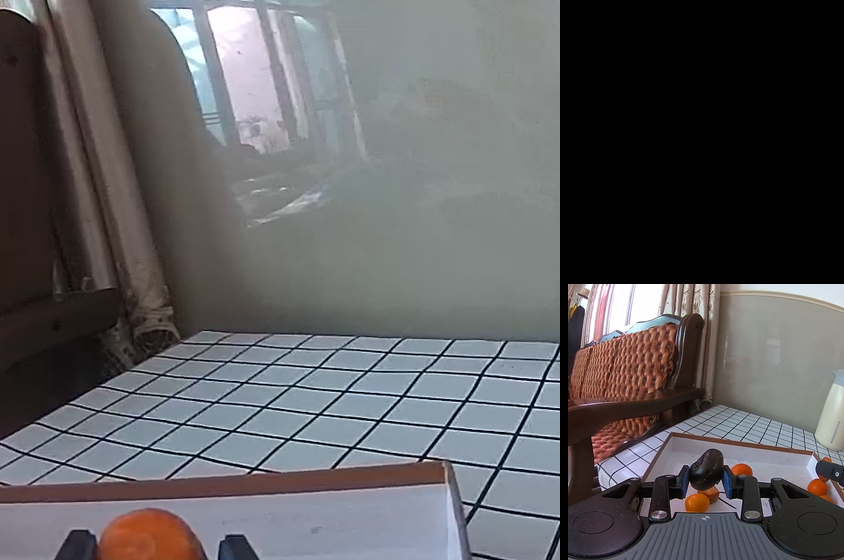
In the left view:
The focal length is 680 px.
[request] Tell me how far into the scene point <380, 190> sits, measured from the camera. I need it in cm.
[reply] ~61.2 cm.
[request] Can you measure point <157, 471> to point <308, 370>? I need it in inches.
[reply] ~6.9 in.
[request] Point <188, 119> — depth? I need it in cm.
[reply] ~70.6 cm.
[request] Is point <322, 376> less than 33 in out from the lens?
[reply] Yes.
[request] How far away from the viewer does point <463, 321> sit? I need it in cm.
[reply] ~59.6 cm.
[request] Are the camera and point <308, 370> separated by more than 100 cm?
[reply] No.
